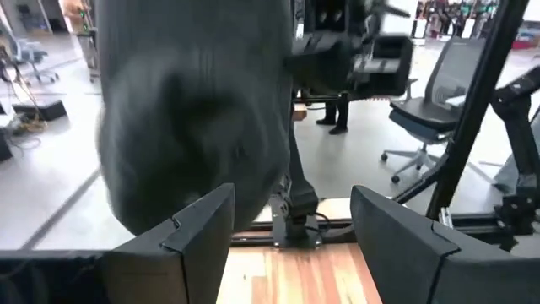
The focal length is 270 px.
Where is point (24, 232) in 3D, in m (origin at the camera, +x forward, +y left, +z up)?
(1.936, 1.772, -0.559)

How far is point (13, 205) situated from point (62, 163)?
0.651 m

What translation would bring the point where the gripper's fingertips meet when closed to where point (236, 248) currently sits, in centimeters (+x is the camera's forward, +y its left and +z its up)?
(62.9, 10.5, -23.6)

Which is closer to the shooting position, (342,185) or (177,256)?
(177,256)

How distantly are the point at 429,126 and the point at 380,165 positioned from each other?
63.4cm

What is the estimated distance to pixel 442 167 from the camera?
25.11 inches

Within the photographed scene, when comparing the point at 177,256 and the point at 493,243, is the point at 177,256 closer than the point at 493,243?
Yes

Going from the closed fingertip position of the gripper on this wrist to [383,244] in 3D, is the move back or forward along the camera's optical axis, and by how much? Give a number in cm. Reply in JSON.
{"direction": "back", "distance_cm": 2.8}

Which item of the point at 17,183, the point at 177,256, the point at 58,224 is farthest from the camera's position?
the point at 17,183

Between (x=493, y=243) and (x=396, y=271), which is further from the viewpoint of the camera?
(x=493, y=243)

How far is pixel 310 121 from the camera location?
146.27 inches

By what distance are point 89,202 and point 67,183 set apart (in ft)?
1.454

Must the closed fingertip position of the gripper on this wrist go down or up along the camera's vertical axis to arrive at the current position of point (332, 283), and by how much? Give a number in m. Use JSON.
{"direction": "down", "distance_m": 0.284}

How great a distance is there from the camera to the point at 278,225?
30.31 inches

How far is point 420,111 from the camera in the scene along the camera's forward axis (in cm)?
233.1

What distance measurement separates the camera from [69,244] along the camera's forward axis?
1.841m

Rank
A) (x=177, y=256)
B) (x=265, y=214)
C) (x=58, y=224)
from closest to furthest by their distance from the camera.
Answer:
(x=177, y=256) → (x=265, y=214) → (x=58, y=224)

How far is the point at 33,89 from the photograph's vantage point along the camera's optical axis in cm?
440.2

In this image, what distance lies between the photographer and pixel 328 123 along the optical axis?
3.580 meters

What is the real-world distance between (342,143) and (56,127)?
364.6 cm

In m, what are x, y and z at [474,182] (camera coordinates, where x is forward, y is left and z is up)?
(2.521, -1.893, -0.264)

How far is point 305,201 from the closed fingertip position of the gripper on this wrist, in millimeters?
589

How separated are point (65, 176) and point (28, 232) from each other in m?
0.731

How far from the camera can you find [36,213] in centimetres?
211.4

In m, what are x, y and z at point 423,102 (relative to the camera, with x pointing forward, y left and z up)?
(2.543, -1.427, 0.486)

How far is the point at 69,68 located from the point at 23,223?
4.379m

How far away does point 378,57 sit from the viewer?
11.14 inches
